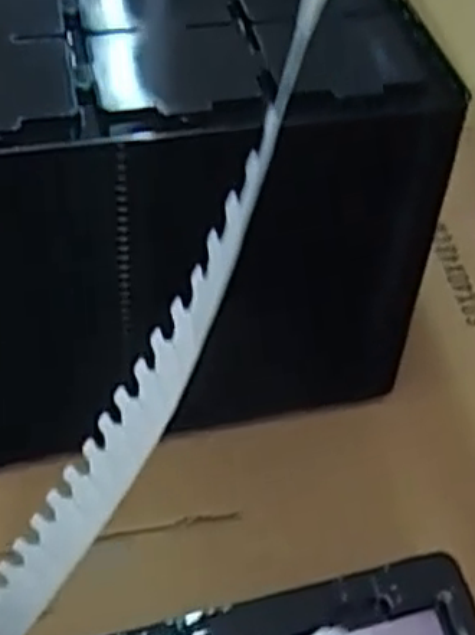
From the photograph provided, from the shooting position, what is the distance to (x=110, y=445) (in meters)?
0.422

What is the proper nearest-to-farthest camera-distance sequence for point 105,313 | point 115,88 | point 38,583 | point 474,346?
1. point 38,583
2. point 115,88
3. point 105,313
4. point 474,346

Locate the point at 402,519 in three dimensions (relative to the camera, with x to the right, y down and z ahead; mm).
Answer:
(123, 148, 720)

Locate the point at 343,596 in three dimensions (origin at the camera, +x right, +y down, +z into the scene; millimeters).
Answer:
(60, 153, 547)

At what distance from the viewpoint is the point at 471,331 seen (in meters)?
0.813

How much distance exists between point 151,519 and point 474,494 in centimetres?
24.5

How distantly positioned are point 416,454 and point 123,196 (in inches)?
13.00

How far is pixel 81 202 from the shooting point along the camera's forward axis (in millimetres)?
559

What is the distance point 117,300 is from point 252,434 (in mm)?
165

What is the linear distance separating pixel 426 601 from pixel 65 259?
11.56 inches

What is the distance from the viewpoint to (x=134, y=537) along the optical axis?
0.679m

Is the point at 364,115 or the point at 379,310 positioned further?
the point at 379,310

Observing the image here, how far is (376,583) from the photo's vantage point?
21.59 inches

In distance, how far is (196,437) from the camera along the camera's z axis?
28.23 inches

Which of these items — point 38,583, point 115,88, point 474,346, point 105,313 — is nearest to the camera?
point 38,583

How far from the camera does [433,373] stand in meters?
0.784

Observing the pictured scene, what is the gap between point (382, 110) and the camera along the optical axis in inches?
20.97

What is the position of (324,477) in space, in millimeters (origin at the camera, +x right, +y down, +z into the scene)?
(66, 118, 723)

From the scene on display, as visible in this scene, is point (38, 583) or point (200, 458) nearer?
point (38, 583)

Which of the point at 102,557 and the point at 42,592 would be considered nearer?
the point at 42,592

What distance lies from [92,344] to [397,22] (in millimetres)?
302

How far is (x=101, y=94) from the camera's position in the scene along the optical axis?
0.536 metres

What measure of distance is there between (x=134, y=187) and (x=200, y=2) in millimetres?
143
